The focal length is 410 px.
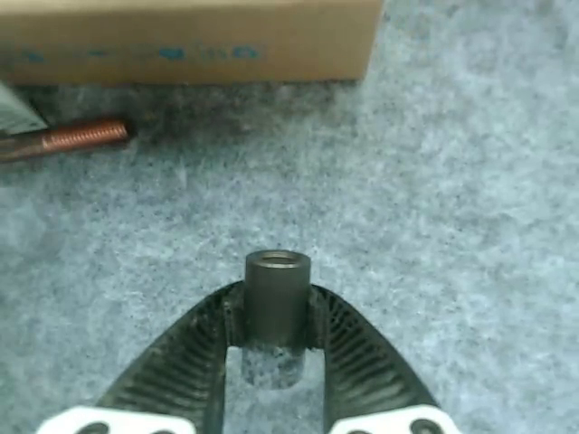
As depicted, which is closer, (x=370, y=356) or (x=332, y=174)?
(x=370, y=356)

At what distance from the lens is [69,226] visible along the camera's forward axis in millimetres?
153

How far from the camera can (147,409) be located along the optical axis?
0.077 m

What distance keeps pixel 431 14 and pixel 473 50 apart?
1.9 cm

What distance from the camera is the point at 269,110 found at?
0.146 meters

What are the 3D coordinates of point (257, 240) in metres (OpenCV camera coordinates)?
(-0.015, 0.008, 0.144)

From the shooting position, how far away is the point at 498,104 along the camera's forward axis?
0.448 ft

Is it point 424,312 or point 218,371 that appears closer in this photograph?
point 218,371

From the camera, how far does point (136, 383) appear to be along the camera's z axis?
0.083 meters

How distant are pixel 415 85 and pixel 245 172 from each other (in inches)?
2.60

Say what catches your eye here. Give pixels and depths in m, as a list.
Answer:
- dark sleeve [276, 303]: 0.109 m
- box [191, 41]: 0.113 m

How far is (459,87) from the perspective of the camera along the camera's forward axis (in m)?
0.138

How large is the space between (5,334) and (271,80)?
0.450 feet

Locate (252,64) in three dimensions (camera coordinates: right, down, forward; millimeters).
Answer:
(-15, -48, 128)

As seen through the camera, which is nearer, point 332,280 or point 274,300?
point 274,300

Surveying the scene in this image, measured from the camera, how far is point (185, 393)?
8.3 centimetres

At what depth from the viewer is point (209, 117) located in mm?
148

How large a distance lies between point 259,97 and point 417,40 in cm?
5.8
